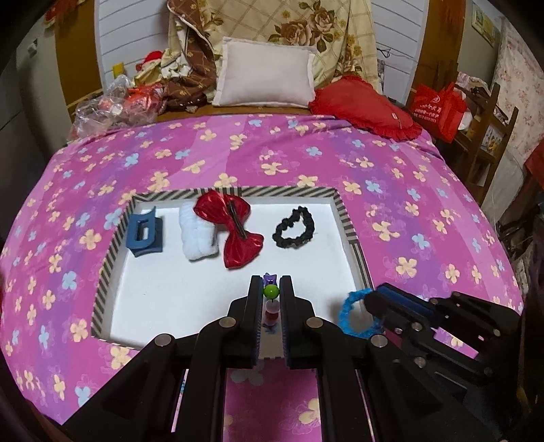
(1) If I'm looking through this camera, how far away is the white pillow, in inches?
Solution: 25.8
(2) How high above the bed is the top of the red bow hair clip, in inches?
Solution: 2.1
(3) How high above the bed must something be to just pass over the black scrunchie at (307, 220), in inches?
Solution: 0.8
